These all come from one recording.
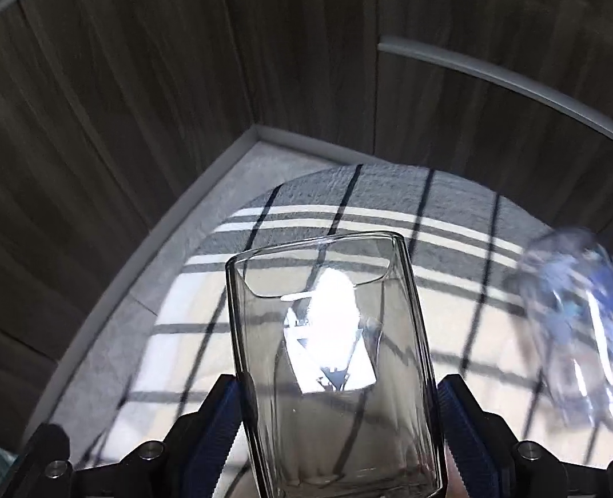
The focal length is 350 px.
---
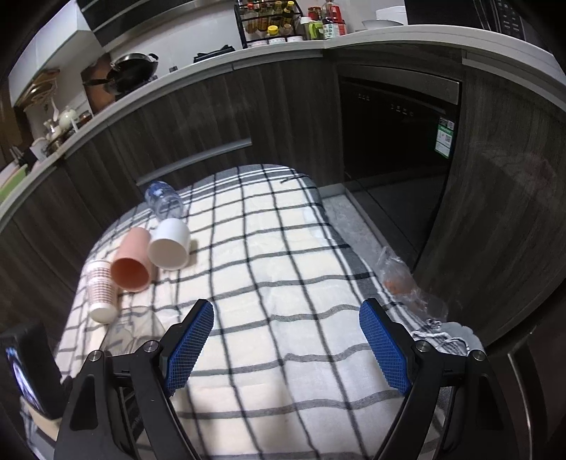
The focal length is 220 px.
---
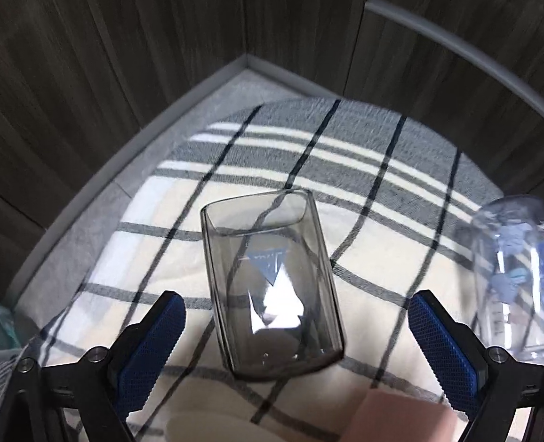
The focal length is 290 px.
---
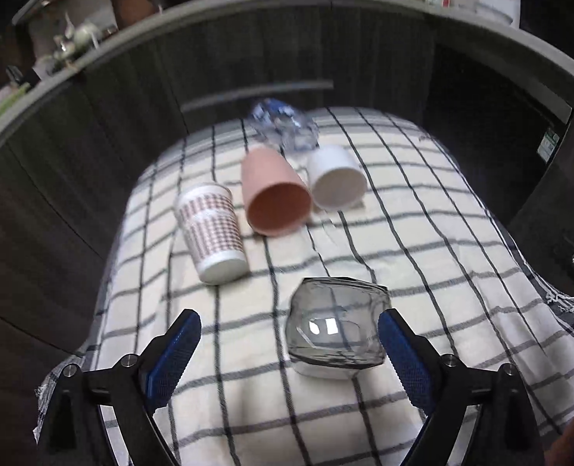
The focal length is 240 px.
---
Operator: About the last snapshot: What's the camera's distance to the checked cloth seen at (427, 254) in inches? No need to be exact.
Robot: Roughly 9 in
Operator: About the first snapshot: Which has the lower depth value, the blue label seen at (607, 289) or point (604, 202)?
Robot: The blue label seen at (607, 289)
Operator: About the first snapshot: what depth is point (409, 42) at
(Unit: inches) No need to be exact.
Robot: Roughly 23 in
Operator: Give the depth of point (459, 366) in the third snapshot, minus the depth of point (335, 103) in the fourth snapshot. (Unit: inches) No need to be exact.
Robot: -30 in
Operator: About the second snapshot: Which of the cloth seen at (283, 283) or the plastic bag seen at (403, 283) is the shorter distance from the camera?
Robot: The cloth
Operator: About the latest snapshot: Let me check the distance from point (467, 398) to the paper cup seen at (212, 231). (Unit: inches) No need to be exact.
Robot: Roughly 9 in
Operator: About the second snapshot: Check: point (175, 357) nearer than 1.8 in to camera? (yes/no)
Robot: No
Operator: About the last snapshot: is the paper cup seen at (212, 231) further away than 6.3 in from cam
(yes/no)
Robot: Yes
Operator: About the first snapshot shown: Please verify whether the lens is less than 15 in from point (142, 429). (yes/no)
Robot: Yes
